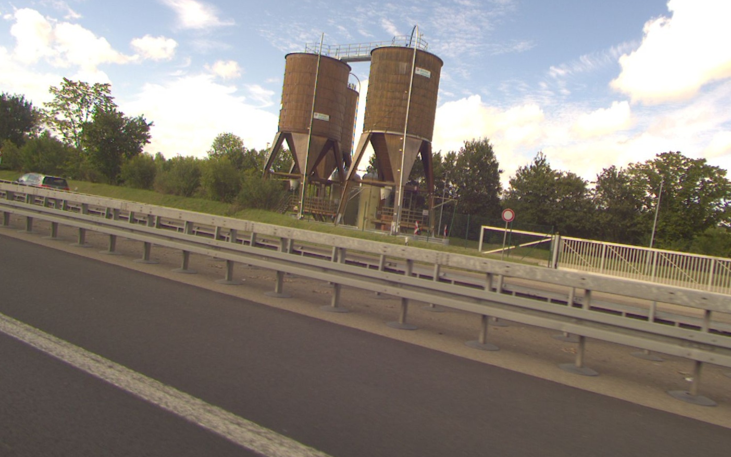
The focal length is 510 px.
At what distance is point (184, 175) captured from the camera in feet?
143

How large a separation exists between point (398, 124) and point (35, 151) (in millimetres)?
40044

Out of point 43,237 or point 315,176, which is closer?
point 43,237

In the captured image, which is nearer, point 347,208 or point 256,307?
point 256,307

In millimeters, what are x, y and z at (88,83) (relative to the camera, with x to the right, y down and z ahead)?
(-28125, -14259, 55654)

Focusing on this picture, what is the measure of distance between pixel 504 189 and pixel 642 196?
1637cm

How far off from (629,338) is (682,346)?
544mm

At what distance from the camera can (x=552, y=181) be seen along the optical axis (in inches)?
1957

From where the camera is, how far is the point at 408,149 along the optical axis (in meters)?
42.3

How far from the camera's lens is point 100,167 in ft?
160

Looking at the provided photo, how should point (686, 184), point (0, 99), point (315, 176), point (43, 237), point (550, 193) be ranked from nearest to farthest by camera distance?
point (43, 237)
point (686, 184)
point (550, 193)
point (315, 176)
point (0, 99)

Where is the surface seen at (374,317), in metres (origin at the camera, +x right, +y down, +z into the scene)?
(0.16, 1.40, 8.42)

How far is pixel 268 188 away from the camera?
37933 millimetres

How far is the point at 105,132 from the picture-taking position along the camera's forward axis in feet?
160

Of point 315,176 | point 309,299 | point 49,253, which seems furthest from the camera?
point 315,176

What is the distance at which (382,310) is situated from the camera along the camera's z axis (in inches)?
363

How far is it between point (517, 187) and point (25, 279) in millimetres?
48522

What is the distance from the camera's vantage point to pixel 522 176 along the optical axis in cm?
5173

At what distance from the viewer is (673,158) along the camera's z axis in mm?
43217

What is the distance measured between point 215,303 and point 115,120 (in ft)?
147

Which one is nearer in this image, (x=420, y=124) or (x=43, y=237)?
(x=43, y=237)

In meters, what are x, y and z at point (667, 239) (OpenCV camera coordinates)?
(26.40, 0.92, 42.56)

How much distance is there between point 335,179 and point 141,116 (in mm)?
18615
